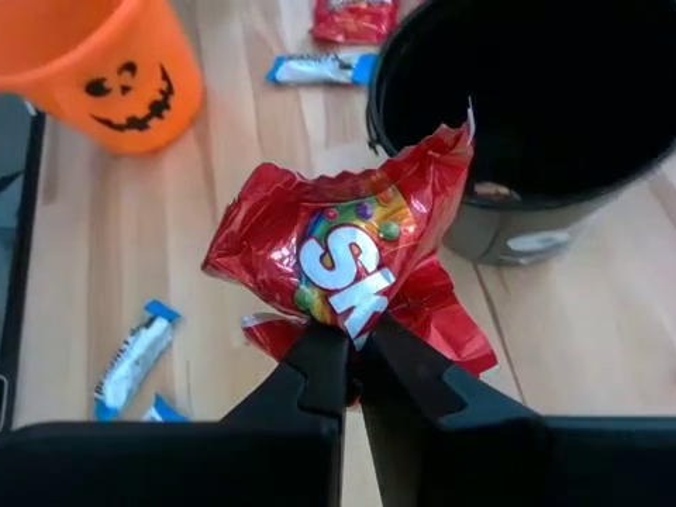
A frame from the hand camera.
<question>Is the spot at pixel (x=372, y=110) or is the spot at pixel (x=607, y=310) the farther one from the camera?</question>
<answer>The spot at pixel (x=607, y=310).</answer>
<question>Let me know the depth of the spot at pixel (x=362, y=257).</question>
<answer>Approx. 8.6 cm.</answer>
<question>Distance of the spot at pixel (x=404, y=157) from the lens?</question>
<answer>Approx. 9.3 cm.</answer>
<question>Estimate how far from the lens the spot at pixel (x=544, y=226) is.</question>
<answer>Approx. 21.6 cm.</answer>
<question>I want to know how far the spot at pixel (x=334, y=265) is from the camera.</question>
<answer>Approx. 8.6 cm.</answer>
<question>how far away is the spot at pixel (x=306, y=335) from the camera in this shot</question>
<answer>Approx. 8.5 cm.</answer>
